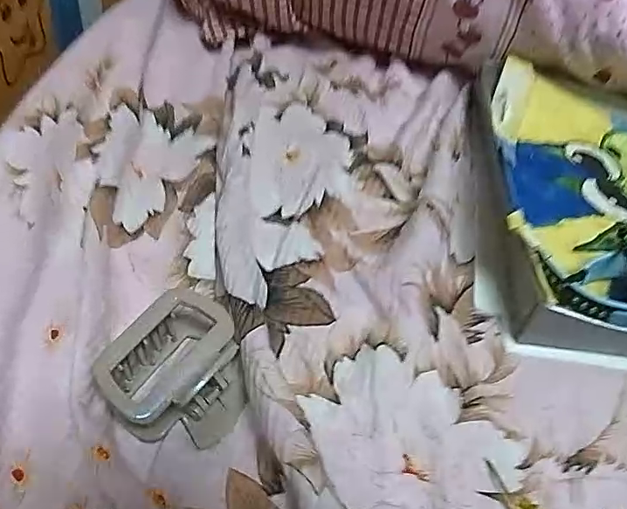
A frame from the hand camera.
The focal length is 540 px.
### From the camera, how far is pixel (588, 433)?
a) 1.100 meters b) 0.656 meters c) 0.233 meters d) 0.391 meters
c

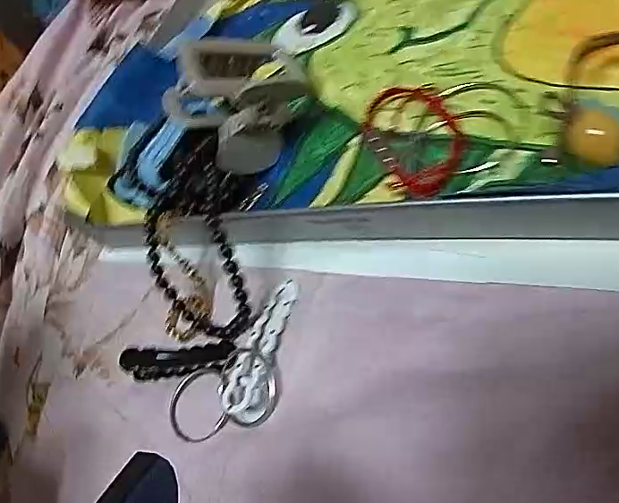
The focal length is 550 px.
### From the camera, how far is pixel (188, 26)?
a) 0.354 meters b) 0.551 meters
a

